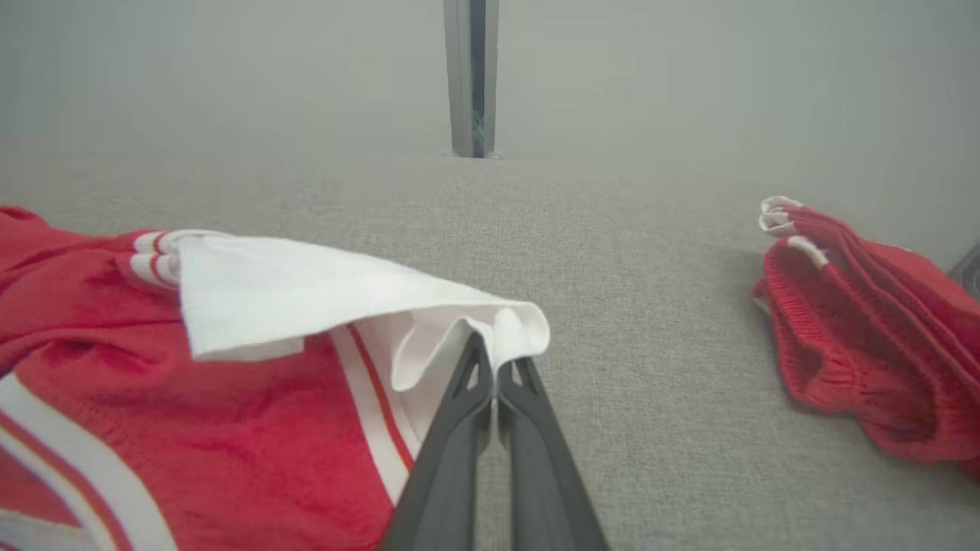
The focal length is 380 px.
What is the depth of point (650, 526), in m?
0.133
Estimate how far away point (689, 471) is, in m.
0.147
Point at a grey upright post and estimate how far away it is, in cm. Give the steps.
Location: (463, 76)
Edge pixels: (448, 79), (496, 79)
Size in pixels = 496 − 448 = 48 px
Physical size ≈ 7.2 cm
Depth = focal length × physical size / size in pixels = 380 × 7.2 / 48 = 57.0 cm
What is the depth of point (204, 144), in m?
0.644
